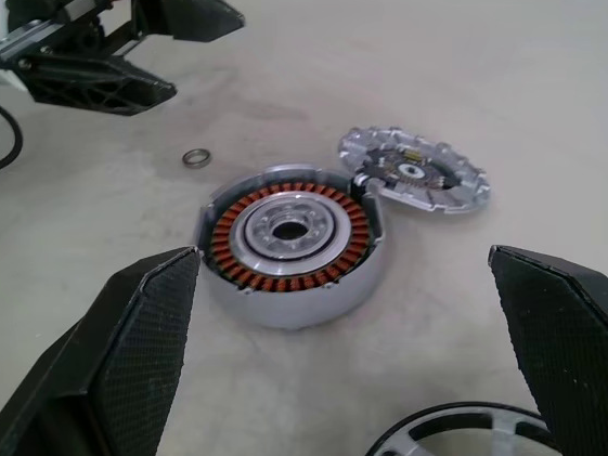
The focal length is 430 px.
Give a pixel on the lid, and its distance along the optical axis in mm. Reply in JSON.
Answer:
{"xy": [415, 169], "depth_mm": 253}

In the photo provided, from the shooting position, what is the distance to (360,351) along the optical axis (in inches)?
7.39

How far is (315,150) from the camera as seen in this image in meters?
0.295

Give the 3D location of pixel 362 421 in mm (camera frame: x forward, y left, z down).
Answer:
(164, -23, 75)

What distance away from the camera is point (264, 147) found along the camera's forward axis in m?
0.300

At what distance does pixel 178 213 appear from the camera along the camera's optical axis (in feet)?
0.831

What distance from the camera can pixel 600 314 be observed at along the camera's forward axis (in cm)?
6.6

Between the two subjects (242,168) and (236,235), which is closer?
(236,235)

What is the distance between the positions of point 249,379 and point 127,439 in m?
0.121

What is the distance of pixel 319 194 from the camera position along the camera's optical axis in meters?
0.228

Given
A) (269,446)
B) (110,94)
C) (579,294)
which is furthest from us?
(110,94)

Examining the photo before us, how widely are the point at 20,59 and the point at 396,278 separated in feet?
0.701

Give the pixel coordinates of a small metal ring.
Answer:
[195, 156]

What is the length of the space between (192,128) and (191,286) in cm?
25.1

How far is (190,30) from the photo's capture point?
265 mm

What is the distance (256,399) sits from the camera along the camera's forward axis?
0.174 m

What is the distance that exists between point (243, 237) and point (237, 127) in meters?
0.139

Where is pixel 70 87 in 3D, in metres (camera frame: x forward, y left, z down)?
(0.216, 0.117, -0.071)
